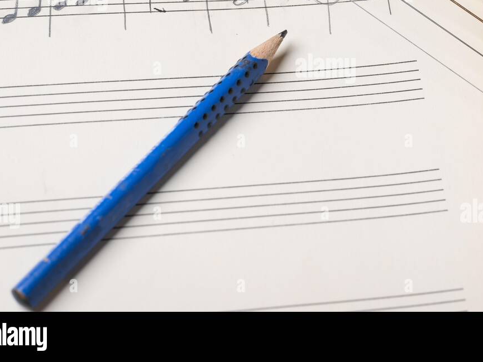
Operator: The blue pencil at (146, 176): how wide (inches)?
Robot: 0.3 in
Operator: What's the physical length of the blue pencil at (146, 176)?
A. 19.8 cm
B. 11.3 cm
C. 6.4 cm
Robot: B
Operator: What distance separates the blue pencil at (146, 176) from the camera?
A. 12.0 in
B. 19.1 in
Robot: A
